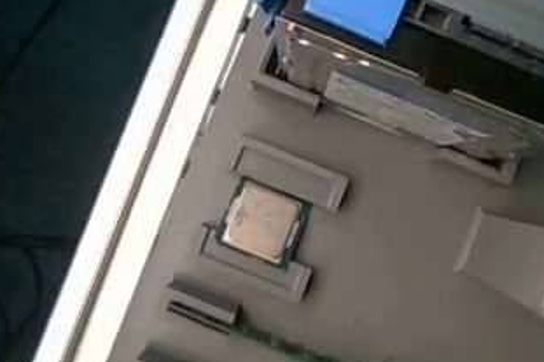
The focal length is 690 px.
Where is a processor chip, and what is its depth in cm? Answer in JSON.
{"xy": [265, 217], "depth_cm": 33.6}
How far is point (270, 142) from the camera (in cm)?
34.5
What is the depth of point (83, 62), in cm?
118.5
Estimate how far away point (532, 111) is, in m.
0.200
